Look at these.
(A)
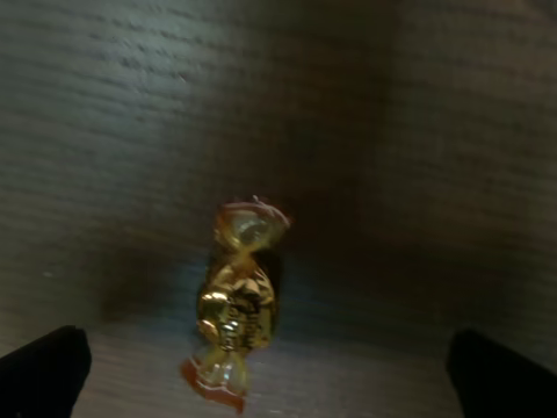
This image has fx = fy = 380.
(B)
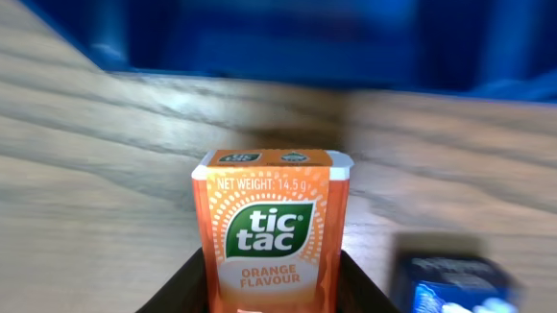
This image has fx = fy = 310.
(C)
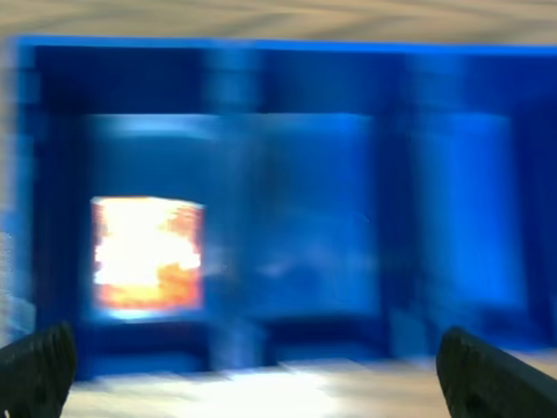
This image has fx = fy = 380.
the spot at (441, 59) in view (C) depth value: 19.8 centimetres
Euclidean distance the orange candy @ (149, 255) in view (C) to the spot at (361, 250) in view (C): 13.8 centimetres
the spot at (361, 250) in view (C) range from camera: 25.7 centimetres
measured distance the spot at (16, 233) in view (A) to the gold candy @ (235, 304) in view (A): 6.5 centimetres
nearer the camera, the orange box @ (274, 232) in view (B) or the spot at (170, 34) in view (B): The orange box @ (274, 232) in view (B)
